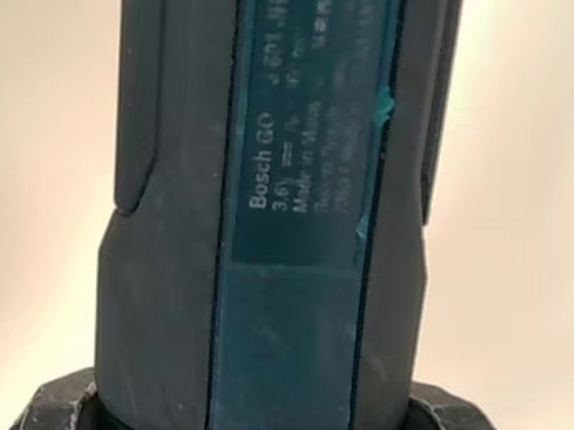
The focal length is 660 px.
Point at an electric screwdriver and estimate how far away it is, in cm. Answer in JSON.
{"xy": [289, 43], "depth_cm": 5.9}
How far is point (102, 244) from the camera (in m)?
0.073
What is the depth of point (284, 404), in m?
0.067
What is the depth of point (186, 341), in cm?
6.7
